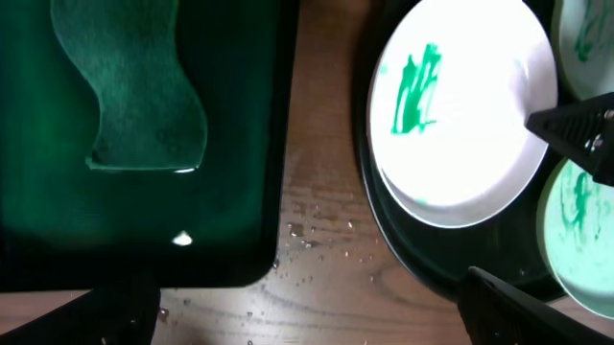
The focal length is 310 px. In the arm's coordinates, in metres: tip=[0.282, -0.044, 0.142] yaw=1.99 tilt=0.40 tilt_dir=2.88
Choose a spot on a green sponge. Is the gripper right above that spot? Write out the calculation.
Green sponge: pixel (113, 33)
Spot straight below the gripper: (258, 189)
Gap right in the picture ≈ -0.083 m
Gap up in the picture ≈ 0.099 m
Picture right, in the arm's axes = (cos(yaw), sin(yaw)) = (cos(1.99), sin(1.99)) = (-0.407, 0.913)
Picture up, in the arm's axes = (-sin(yaw), cos(yaw)) = (-0.913, -0.407)
Move = gap right * picture right + gap up * picture up = -0.083 * (-0.407, 0.913) + 0.099 * (-0.913, -0.407) = (-0.057, -0.116) m
Goal = tip + move = (0.282, -0.044) + (-0.057, -0.116) = (0.225, -0.160) m
Length of the move = sqrt((-0.057)^2 + (-0.116)^2) = 0.129 m
Lined up (within 0.02 m)? 0.129 >= 0.02, so no
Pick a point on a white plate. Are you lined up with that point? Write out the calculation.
White plate: pixel (459, 153)
Spot straight below the gripper: (258, 189)
Gap right in the picture ≈ 0.173 m
Gap up in the picture ≈ 0.025 m
Picture right, in the arm's axes = (cos(yaw), sin(yaw)) = (cos(1.99), sin(1.99)) = (-0.407, 0.913)
Picture up, in the arm's axes = (-sin(yaw), cos(yaw)) = (-0.913, -0.407)
Move = gap right * picture right + gap up * picture up = 0.173 * (-0.407, 0.913) + 0.025 * (-0.913, -0.407) = (-0.093, 0.148) m
Goal = tip + move = (0.282, -0.044) + (-0.093, 0.148) = (0.189, 0.104) m
Length of the move = sqrt((-0.093)^2 + 0.148^2) = 0.175 m
Lined up (within 0.02 m)? 0.175 >= 0.02, so no
